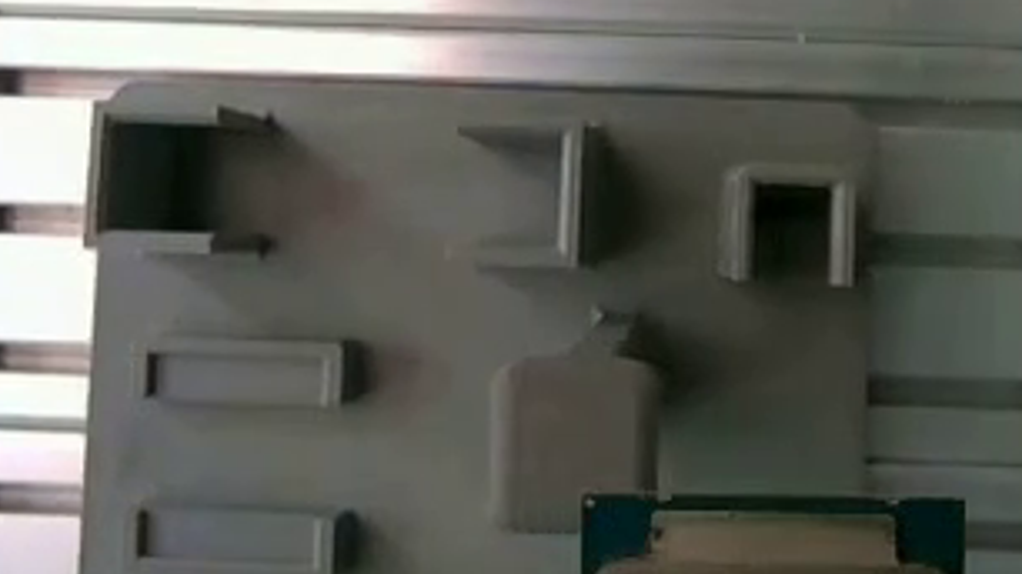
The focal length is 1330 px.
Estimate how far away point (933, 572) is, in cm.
15.0
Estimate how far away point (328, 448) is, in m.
0.362
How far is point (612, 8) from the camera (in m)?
0.376
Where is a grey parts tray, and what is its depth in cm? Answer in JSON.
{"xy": [405, 318], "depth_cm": 36.4}
